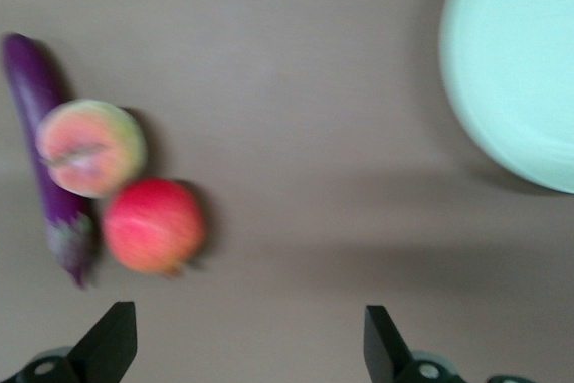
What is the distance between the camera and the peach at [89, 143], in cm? 30.7 cm
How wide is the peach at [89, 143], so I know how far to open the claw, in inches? 3.1 in
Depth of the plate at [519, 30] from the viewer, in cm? 29.0 cm
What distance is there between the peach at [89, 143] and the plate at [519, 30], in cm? 34.1 cm
